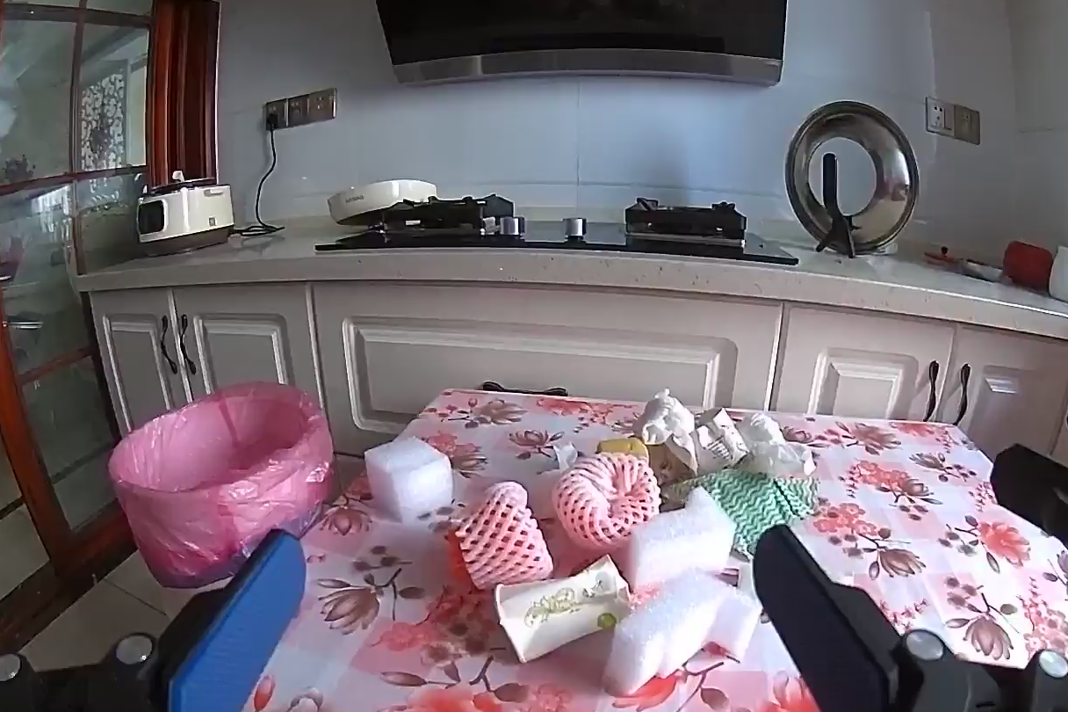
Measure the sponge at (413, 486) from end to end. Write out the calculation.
Physical size ≈ 7.7 cm
Endpoints: (395, 440), (424, 512)
Apparent size = √((424 − 395)² + (512 − 440)²) = 78 px
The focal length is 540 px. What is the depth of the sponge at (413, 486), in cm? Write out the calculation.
Distance = focal length × physical size / apparent size = 540 × 7.7 / 78 = 53.3 cm
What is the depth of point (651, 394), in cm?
78.5
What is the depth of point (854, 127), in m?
0.832
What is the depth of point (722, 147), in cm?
113.1
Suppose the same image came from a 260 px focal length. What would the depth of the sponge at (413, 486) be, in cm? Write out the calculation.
Distance = focal length × physical size / apparent size = 260 × 7.7 / 78 = 25.7 cm
